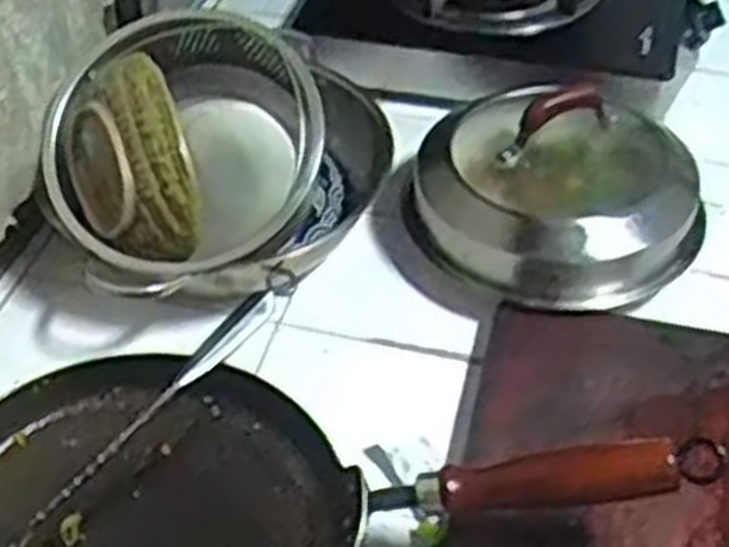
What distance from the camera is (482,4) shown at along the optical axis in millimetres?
1105

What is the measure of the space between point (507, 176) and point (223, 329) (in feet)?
0.865

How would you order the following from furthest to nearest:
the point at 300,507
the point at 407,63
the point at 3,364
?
the point at 407,63 → the point at 3,364 → the point at 300,507

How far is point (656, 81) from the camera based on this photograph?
1.022 m

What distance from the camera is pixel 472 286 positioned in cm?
86.5

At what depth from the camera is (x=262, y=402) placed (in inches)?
30.91

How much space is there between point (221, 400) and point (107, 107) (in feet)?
0.743

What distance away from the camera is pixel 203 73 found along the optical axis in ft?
2.884

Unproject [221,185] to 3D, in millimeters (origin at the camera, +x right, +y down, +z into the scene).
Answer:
(-101, -62, 793)

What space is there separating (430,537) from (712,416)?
21.6cm

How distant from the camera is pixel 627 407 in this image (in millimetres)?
804

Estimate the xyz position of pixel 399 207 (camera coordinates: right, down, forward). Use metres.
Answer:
(0.028, -0.053, 0.913)

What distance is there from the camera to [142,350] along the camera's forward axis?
0.848 m

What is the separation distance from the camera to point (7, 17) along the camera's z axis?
0.823 metres

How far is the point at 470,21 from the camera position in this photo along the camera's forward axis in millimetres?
1083

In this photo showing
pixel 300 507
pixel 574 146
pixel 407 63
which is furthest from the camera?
pixel 407 63

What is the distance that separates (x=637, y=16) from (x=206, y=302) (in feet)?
1.587

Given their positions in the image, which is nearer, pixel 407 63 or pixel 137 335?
pixel 137 335

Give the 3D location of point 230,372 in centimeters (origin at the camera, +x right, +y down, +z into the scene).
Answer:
(-9.6, 7.1, 80.0)

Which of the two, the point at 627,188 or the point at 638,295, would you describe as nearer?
the point at 638,295

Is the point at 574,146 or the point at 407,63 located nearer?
the point at 574,146

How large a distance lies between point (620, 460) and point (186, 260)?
33.7 centimetres

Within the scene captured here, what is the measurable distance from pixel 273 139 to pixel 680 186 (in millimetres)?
353
